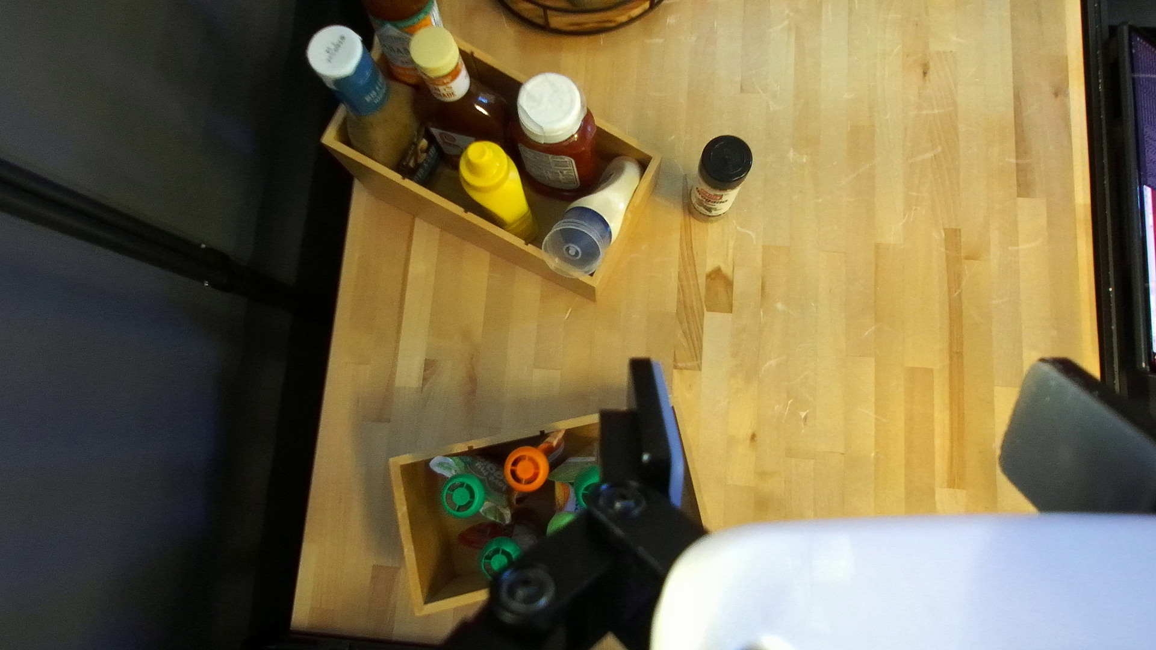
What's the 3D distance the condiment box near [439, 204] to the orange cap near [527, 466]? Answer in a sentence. Measured point to point, the condiment box near [439, 204] and the orange cap near [527, 466] are 26 centimeters apart.
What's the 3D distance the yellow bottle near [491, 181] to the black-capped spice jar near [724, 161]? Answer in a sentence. Measured point to point, the yellow bottle near [491, 181] and the black-capped spice jar near [724, 161] are 20 centimeters apart.
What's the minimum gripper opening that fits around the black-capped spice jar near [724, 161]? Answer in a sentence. Side to side, the width of the black-capped spice jar near [724, 161] is about 4 centimeters.
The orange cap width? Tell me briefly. The orange cap has a width of 3 centimeters.
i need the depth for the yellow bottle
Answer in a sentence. The picture puts the yellow bottle at a depth of 52 centimeters.
